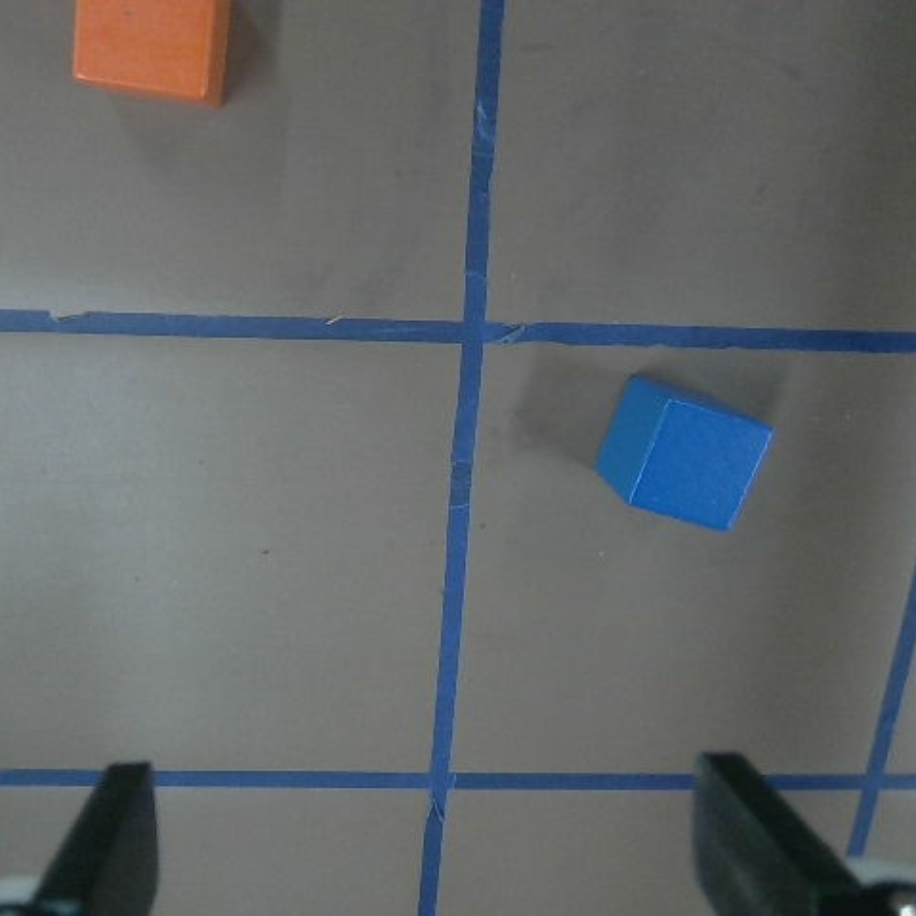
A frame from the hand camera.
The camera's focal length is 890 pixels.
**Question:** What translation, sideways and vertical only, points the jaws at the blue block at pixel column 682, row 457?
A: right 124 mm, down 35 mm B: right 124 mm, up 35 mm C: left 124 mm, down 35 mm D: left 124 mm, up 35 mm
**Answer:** B: right 124 mm, up 35 mm

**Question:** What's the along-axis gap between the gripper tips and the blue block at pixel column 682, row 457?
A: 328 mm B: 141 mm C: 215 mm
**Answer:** C: 215 mm

